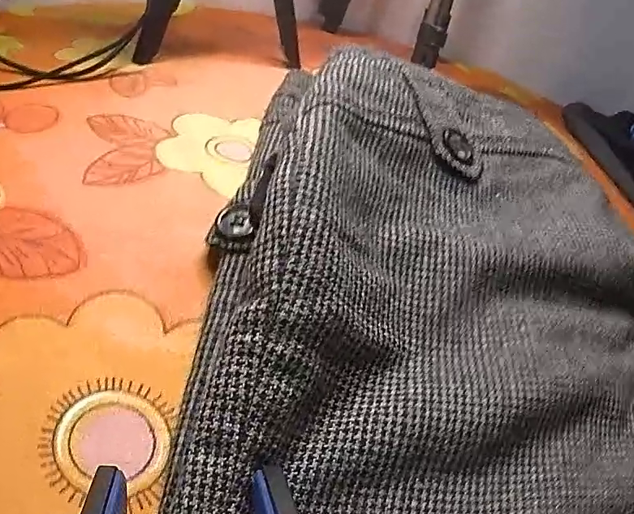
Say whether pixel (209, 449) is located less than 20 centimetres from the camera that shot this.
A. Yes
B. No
A
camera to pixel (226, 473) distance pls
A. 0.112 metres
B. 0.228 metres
A
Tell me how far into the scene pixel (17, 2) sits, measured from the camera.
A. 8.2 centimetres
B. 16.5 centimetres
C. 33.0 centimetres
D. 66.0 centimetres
C
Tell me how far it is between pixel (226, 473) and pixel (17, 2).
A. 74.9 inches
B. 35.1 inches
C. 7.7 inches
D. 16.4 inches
D
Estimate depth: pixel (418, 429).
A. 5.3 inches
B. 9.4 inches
A
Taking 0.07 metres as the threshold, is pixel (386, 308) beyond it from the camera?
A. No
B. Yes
B
